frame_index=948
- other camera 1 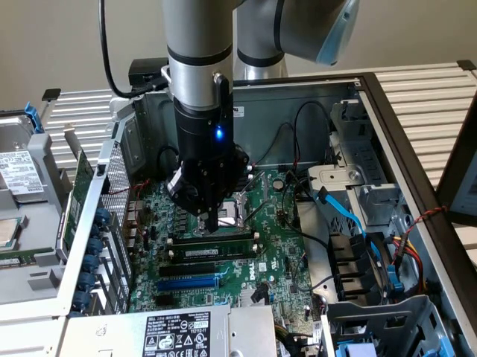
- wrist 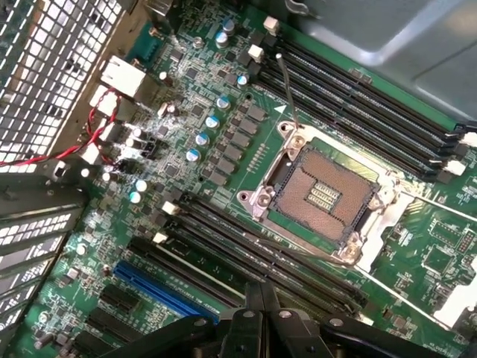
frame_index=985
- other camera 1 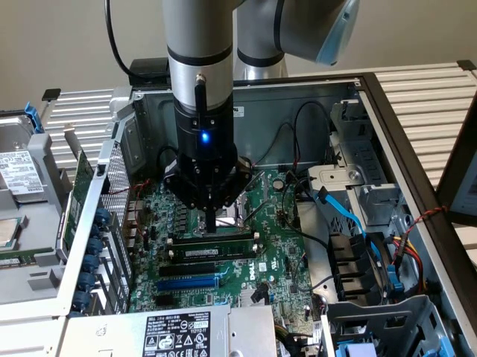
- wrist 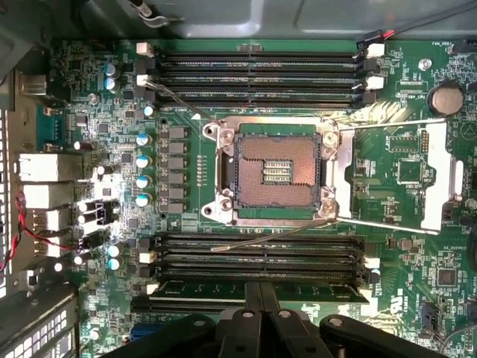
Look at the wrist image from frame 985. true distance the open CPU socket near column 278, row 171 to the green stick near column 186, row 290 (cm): 10.1
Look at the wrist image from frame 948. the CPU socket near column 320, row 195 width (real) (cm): 8.7
